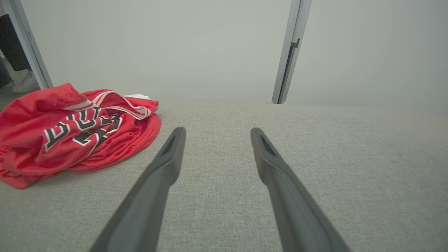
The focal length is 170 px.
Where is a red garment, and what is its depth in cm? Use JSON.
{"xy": [74, 131], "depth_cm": 21.0}
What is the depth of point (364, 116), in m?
0.400
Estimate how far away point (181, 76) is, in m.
0.711
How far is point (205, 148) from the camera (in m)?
0.278
